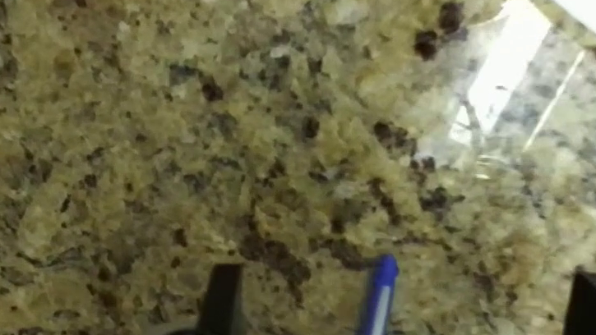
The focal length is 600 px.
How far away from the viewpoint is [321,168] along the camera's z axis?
21.8 centimetres

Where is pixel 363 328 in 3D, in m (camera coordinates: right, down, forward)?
(0.025, 0.062, 0.226)

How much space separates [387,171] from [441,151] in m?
0.020

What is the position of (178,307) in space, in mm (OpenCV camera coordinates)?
(-47, 55, 232)

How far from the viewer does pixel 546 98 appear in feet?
0.681

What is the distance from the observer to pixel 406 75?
0.689 ft

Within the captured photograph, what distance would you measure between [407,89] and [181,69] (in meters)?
0.079

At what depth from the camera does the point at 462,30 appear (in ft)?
0.675

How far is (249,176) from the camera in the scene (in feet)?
0.723

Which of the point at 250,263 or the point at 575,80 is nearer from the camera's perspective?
the point at 575,80

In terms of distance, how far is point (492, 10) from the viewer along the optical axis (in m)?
0.204

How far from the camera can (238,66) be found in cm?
21.4

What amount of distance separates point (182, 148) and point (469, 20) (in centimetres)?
10.9

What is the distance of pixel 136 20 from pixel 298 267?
0.345 feet

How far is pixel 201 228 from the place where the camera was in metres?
0.226

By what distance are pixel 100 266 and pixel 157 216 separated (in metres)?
0.031

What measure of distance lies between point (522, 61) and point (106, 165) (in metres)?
0.151

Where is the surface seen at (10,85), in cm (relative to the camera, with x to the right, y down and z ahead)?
(-10.4, -2.9, 22.2)

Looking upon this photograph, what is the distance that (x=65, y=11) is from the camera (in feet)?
0.707
